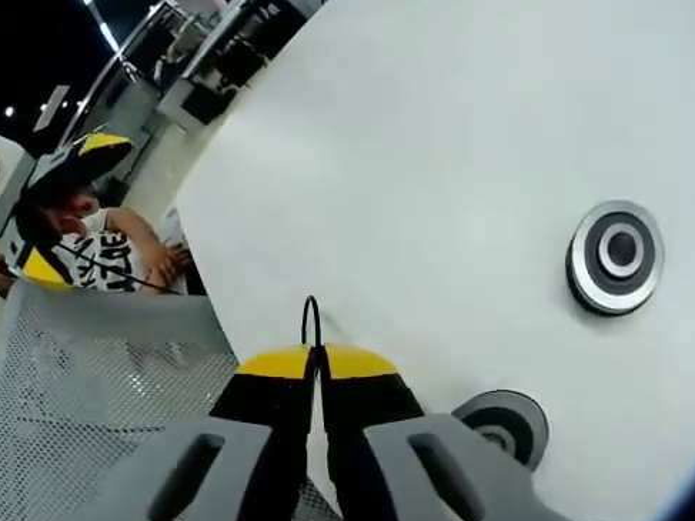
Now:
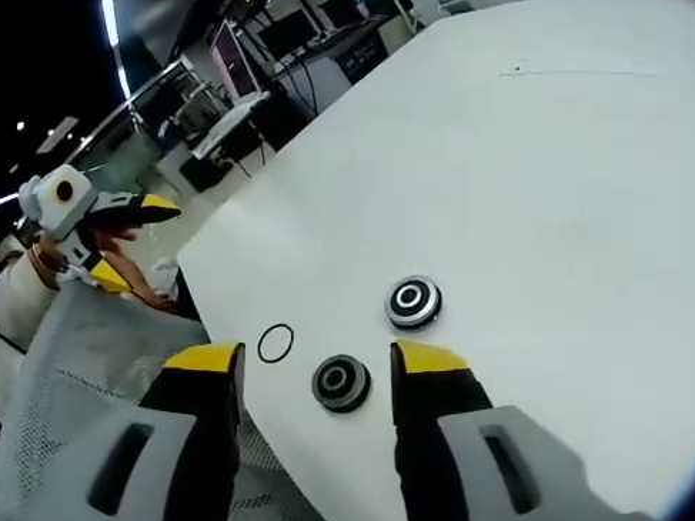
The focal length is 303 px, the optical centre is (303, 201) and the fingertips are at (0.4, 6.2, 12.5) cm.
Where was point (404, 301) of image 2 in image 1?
[612, 264]
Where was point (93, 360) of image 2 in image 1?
[61, 384]
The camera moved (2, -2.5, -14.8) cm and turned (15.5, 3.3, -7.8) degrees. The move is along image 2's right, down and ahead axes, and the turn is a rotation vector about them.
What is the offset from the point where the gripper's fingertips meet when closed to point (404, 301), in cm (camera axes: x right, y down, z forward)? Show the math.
In image 1: (612, 264)
Lens distortion: too large to triangulate
Depth by eye ≈ 20.4 cm
Right of the camera ≈ 7.4 cm
Down from the camera ≈ 7.3 cm
Offset = (right, down, depth) - fingertips = (7.4, 7.3, 20.4) - (0.4, 6.2, 12.5) = (7.0, 1.1, 7.9) cm
Between the fingers? no
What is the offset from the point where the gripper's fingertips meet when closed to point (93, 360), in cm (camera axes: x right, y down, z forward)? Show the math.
In image 1: (61, 384)
Lens distortion: too large to triangulate
Depth by eye ≈ 21.8 cm
Right of the camera ≈ -21.1 cm
Down from the camera ≈ 15.9 cm
Offset = (right, down, depth) - fingertips = (-21.1, 15.9, 21.8) - (0.4, 6.2, 12.5) = (-21.5, 9.7, 9.3) cm
Between the fingers? no
